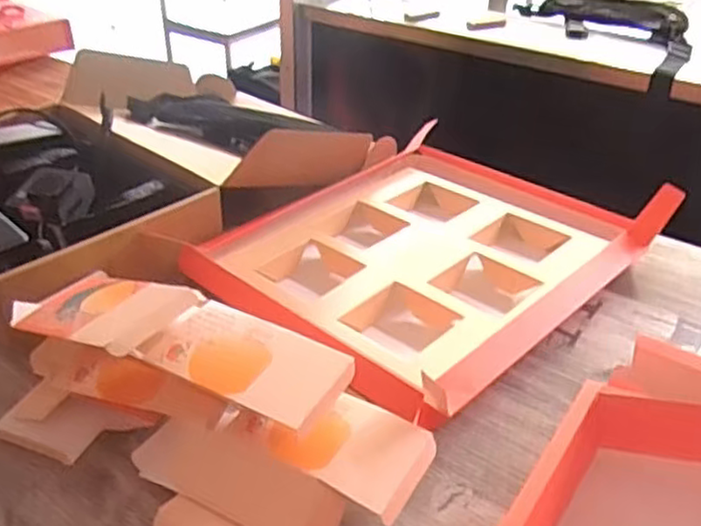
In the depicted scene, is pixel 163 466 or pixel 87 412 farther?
pixel 87 412

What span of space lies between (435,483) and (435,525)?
37 mm

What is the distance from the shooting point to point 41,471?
21.05 inches

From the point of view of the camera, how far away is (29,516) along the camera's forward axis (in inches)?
19.79

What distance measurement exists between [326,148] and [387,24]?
24.24 inches

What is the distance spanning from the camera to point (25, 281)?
2.058ft

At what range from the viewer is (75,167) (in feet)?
2.814

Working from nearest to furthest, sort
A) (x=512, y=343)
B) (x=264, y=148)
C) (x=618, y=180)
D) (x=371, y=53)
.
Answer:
(x=512, y=343) < (x=264, y=148) < (x=618, y=180) < (x=371, y=53)

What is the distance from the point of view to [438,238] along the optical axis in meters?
0.785

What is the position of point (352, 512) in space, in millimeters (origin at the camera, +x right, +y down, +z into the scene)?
(1, 183, 513)

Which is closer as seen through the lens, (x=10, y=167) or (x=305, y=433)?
(x=305, y=433)

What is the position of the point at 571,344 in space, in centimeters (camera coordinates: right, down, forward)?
(21.3, 7.9, 67.9)

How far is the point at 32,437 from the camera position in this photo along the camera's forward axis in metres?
0.560

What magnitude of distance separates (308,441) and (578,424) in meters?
0.197

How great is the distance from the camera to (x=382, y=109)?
7.774 ft

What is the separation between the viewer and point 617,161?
117.2 centimetres

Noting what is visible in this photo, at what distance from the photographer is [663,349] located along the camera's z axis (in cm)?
54.4

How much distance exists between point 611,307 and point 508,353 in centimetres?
16.7

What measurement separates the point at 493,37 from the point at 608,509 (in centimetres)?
97.5

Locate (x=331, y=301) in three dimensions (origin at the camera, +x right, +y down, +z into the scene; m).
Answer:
(-0.019, 0.038, 0.692)

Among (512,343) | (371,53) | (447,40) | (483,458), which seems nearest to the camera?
(483,458)

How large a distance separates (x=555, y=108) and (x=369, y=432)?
958 mm

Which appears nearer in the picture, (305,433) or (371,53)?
(305,433)
